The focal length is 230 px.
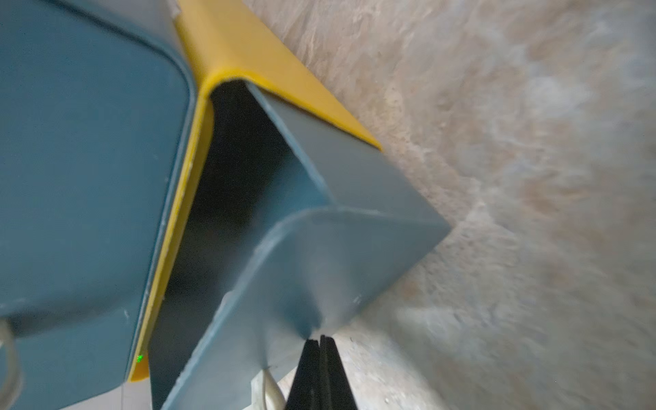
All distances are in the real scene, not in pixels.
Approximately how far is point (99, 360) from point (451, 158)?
0.554 feet

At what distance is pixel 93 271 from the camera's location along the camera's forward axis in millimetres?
66

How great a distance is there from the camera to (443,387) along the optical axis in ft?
0.276

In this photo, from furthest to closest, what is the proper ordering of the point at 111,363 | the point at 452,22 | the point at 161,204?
the point at 111,363 > the point at 452,22 > the point at 161,204

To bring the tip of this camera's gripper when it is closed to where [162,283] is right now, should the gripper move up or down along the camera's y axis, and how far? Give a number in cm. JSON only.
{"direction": "up", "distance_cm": 2.6}

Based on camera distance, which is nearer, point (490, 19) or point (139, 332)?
point (490, 19)

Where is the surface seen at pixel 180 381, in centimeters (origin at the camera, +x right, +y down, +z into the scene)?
(-3.8, 4.2, 6.2)

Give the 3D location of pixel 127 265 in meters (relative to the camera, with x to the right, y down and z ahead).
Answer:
(-0.059, 0.015, 0.071)

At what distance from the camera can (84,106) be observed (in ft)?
0.132

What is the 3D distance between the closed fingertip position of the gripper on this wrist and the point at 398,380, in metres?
0.036

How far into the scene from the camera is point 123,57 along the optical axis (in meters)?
0.039

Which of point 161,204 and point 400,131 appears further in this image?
point 400,131

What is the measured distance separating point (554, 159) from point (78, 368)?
18.9cm

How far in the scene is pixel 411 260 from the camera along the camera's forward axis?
86 millimetres

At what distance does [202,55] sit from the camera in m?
0.053

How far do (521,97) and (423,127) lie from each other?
2.9 centimetres

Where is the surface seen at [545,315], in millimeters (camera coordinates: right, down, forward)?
(65, 27, 66)

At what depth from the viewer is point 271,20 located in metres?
0.176

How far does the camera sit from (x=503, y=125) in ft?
0.241

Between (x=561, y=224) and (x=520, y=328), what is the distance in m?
0.031

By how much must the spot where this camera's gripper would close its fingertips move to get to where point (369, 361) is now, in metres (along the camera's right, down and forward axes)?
(0.022, 0.014, 0.012)

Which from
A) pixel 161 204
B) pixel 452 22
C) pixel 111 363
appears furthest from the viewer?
pixel 111 363

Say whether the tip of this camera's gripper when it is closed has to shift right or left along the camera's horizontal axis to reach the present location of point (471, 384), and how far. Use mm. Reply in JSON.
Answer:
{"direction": "right", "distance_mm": 51}

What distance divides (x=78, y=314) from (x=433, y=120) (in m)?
0.140

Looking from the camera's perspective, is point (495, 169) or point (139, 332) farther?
point (139, 332)

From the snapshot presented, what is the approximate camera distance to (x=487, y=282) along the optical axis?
7.6 cm
